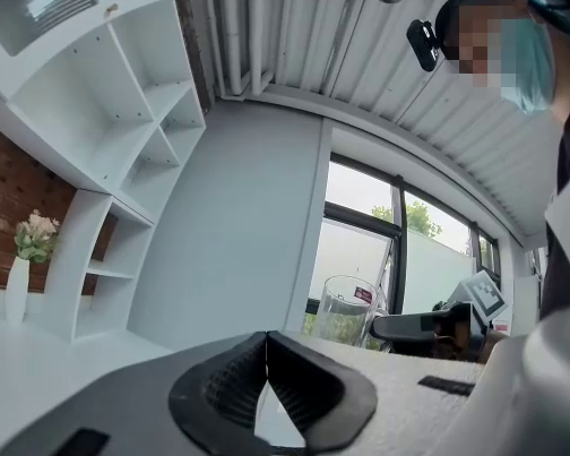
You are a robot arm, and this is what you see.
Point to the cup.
(x=343, y=311)
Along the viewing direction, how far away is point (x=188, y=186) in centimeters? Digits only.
110.8
